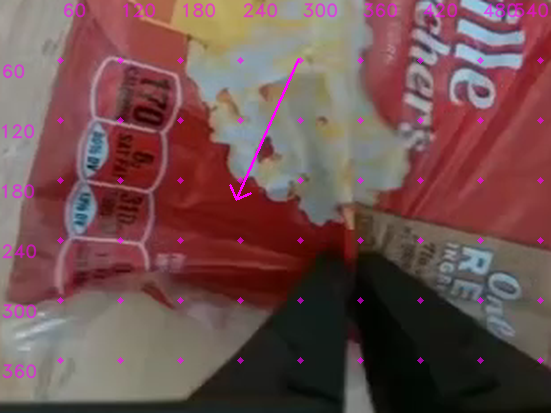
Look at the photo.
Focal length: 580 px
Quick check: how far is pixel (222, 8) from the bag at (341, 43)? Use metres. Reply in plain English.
About 0.020 meters apart.

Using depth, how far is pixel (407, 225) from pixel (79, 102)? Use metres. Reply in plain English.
Around 0.057 meters.

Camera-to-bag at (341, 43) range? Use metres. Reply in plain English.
0.094 meters, roughly.

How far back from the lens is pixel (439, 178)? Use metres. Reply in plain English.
Close to 0.096 meters.

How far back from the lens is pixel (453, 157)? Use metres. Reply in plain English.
About 0.096 meters from the camera.

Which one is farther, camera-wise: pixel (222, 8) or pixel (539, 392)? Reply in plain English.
Pixel (222, 8) is deeper.

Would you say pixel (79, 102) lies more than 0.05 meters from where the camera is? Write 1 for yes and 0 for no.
1

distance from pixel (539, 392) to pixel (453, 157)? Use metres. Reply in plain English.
I'd say 0.046 meters.

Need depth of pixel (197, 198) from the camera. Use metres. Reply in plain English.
Roughly 0.093 meters.

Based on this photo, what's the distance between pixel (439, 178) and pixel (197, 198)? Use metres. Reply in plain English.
Somewhere around 0.040 meters.

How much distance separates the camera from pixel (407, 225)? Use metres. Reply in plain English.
Around 0.096 meters.

